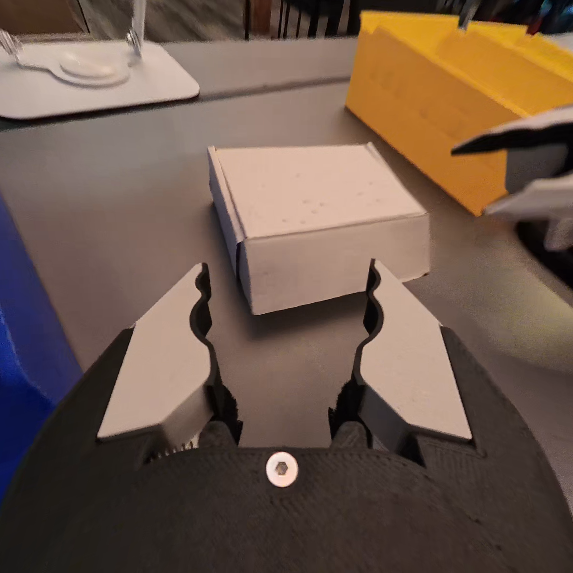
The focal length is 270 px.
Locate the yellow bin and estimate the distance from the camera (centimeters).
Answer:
(436,105), 30.0 centimeters

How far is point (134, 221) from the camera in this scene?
234 mm

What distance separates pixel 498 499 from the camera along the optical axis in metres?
0.05

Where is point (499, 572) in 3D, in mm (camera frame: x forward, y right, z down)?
(39, 31, 42)

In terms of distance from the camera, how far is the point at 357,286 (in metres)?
0.20

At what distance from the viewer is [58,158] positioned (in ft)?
0.84

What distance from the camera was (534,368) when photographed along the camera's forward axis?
22.1 cm

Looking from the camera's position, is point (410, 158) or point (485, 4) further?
point (485, 4)

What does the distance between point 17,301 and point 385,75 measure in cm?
43.0

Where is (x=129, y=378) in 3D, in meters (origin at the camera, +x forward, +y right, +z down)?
(0.073, -0.042, 0.025)

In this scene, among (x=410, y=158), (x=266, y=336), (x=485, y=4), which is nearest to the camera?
(x=266, y=336)

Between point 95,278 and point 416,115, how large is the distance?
389 mm

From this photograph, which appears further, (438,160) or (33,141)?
(438,160)

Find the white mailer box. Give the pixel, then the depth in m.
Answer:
[316, 221], 0.184 m

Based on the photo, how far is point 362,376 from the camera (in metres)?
0.07

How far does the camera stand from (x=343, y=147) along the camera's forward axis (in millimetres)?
251

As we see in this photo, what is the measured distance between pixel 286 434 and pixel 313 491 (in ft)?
0.43

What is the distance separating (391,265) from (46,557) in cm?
21.2

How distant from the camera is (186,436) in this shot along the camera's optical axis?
0.07 metres
